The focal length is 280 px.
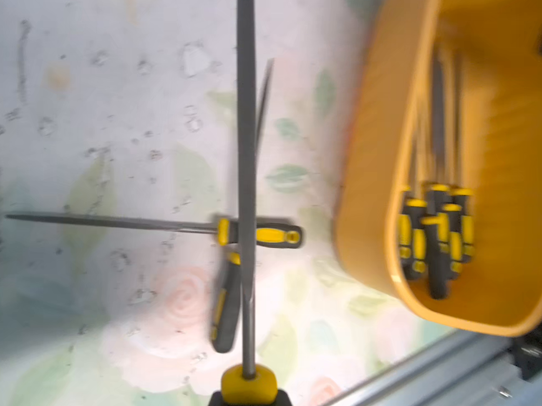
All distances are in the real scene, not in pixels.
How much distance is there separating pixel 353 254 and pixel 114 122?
166mm

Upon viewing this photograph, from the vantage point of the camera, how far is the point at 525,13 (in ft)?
0.776

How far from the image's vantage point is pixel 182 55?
0.174 meters

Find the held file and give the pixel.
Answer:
[245,141]

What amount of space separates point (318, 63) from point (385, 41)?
0.047m

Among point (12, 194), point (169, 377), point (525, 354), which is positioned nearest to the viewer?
point (12, 194)

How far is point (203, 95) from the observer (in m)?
0.179

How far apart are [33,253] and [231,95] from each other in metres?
0.143

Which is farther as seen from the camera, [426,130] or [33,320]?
[426,130]

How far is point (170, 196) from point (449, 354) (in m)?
0.277

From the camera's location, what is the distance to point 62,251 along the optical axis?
14.5cm

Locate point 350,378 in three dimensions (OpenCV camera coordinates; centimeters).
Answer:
(6.2, 13.1, 21.7)

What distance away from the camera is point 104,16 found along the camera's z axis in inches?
6.24

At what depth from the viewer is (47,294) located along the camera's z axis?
0.141m

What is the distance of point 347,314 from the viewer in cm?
21.7

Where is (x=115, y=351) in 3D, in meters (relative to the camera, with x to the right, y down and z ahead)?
(-0.092, 0.082, 0.153)

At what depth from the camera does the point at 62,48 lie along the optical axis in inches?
5.90

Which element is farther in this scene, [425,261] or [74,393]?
[425,261]
